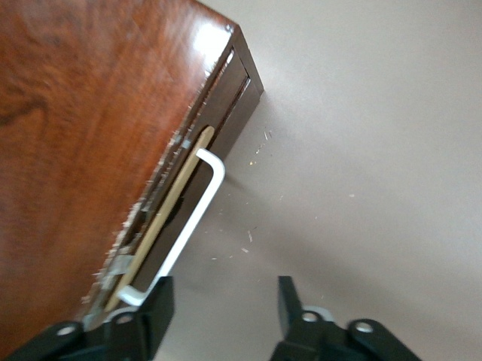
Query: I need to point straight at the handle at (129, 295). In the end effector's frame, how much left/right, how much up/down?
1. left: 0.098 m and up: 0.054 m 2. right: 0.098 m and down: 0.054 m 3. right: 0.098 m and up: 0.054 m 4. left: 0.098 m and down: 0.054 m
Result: 4
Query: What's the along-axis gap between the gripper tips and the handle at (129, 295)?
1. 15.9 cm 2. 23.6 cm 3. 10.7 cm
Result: 3
